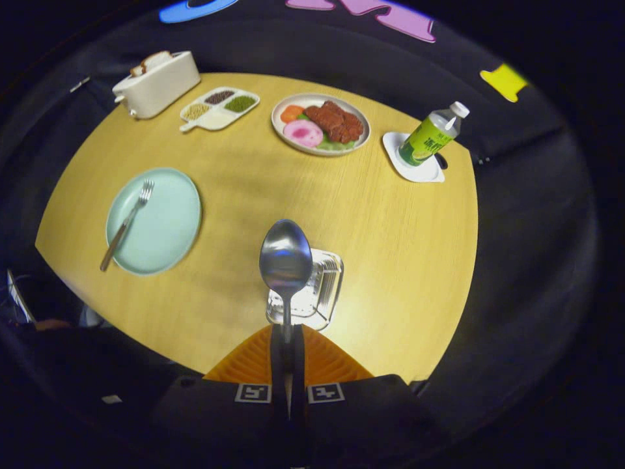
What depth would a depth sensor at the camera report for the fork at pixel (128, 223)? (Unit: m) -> 0.278
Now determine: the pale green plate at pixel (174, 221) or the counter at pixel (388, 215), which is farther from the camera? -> counter
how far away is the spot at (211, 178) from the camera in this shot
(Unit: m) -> 0.337
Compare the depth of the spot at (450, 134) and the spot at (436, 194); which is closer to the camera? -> spot at (450, 134)
